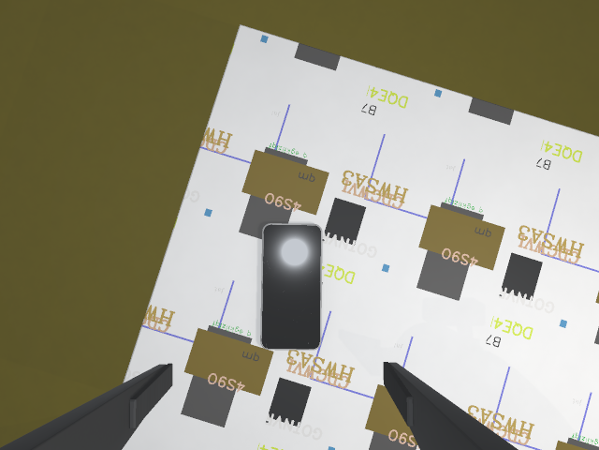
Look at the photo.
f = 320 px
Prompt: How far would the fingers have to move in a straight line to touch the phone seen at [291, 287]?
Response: About 27.1 cm

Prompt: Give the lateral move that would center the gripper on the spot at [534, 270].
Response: 31.2 cm to the right

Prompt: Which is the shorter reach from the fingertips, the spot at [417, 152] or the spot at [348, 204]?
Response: The spot at [348, 204]

